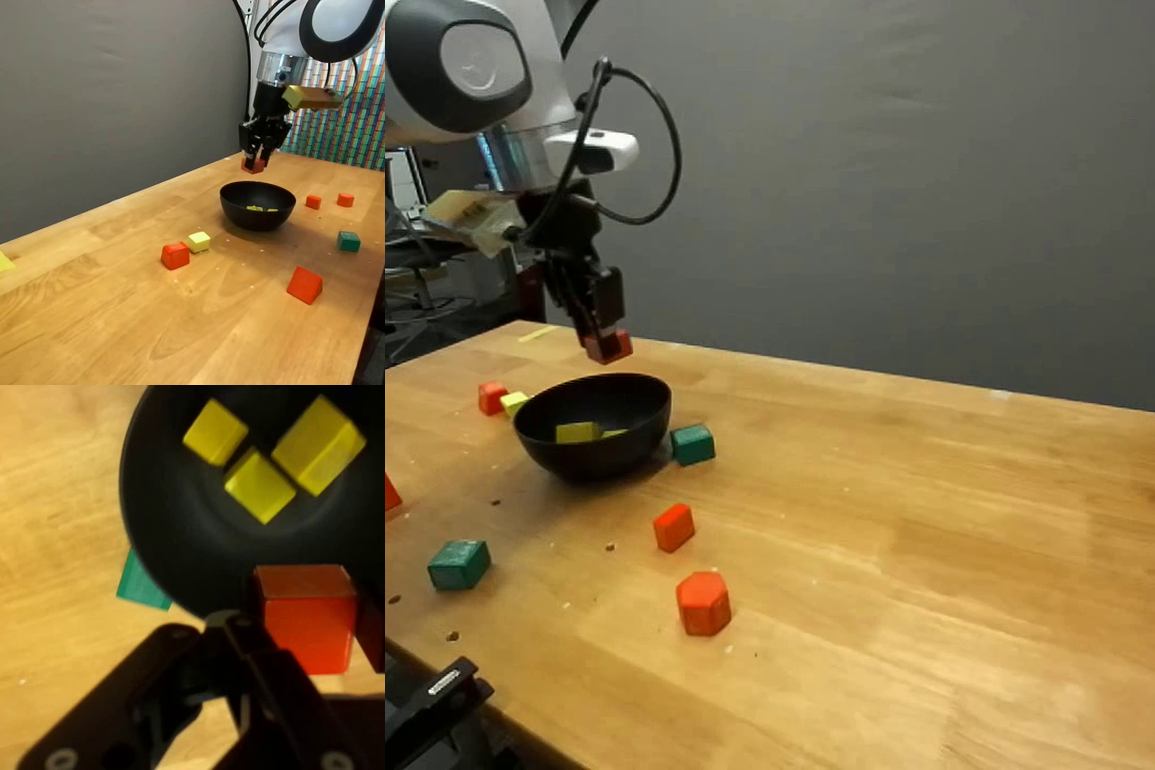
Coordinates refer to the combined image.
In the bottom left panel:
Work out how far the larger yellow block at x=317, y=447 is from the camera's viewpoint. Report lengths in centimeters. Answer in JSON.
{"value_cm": 22.7}
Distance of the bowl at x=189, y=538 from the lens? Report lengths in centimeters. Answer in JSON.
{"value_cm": 26.8}
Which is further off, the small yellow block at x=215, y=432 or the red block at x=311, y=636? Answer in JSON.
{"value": "small yellow block"}
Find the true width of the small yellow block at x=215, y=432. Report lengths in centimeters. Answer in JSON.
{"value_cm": 2.8}
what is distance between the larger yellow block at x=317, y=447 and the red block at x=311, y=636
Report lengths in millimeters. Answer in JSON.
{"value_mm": 119}
